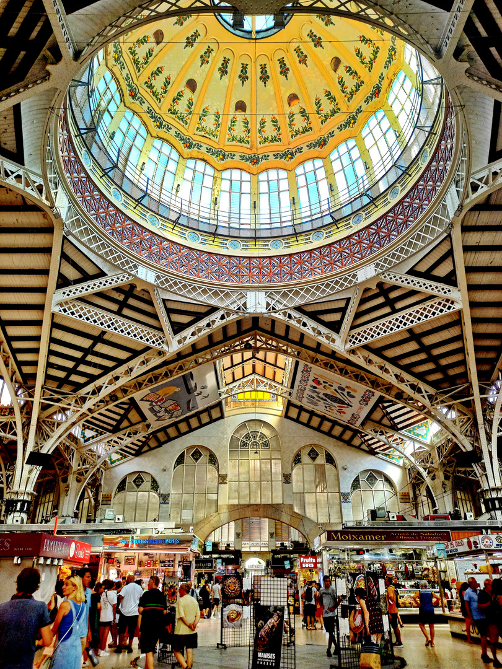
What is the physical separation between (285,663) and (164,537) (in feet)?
40.0

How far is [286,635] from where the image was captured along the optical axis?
11578mm

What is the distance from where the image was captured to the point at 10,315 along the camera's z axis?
685 inches

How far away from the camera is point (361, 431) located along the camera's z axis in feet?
91.8

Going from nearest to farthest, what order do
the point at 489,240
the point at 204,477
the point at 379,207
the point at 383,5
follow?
the point at 383,5 < the point at 489,240 < the point at 379,207 < the point at 204,477

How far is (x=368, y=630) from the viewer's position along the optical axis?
7.46 meters

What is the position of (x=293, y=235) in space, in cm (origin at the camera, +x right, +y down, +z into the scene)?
(202, -473, 2177)

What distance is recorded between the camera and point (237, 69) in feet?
78.6

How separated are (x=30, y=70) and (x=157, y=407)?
18.5 meters

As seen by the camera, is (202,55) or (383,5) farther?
(202,55)

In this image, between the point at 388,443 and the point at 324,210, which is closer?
the point at 324,210

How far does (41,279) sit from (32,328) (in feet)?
9.16

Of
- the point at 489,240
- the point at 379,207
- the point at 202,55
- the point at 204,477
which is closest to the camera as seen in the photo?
the point at 489,240

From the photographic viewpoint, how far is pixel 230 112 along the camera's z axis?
79.4 ft

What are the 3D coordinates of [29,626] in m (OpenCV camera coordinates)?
(-1.87, 2.46, 3.86)

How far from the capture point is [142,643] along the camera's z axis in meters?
7.17

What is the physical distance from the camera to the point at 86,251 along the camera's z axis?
52.9 feet

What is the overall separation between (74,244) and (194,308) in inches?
229

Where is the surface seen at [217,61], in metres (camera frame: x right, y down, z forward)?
(-1.70, -14.02, 23.53)

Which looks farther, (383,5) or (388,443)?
(388,443)

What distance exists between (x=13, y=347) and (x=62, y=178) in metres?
7.90

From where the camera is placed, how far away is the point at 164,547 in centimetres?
1938

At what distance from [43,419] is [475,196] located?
18.9 metres
